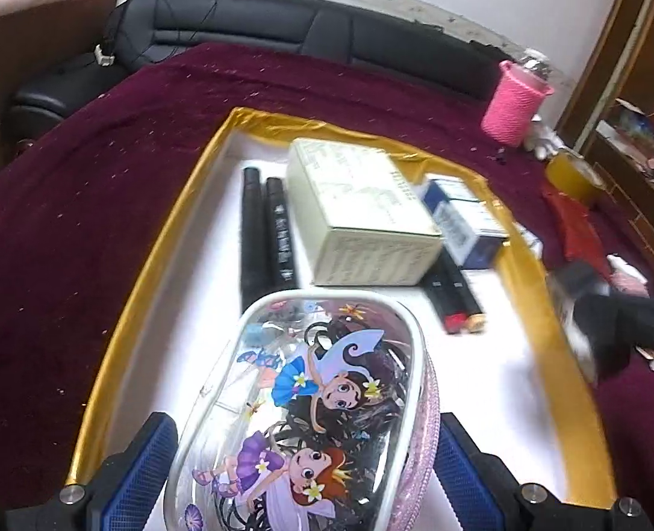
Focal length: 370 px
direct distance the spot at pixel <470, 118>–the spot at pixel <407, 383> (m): 0.669
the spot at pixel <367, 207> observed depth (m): 0.207
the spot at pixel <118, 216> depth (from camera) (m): 0.216
